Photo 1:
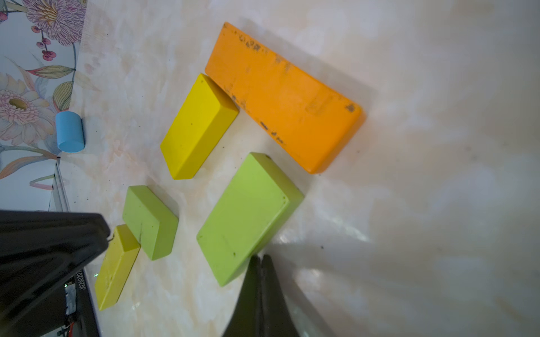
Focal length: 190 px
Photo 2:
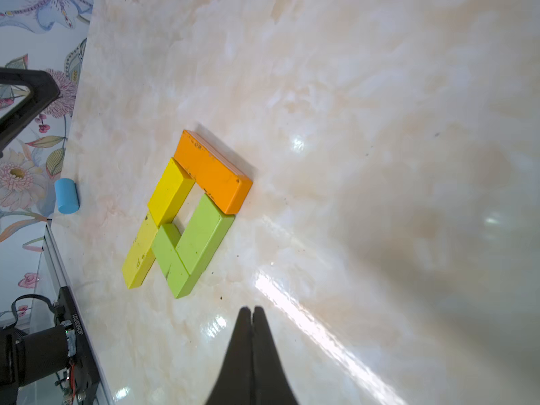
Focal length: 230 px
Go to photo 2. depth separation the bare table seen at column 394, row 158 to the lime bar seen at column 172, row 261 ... 7.9 cm
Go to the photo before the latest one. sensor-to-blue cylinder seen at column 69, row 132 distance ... 28.7 cm
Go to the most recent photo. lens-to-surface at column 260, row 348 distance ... 7.2 cm
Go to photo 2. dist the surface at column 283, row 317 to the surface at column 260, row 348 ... 8.8 cm
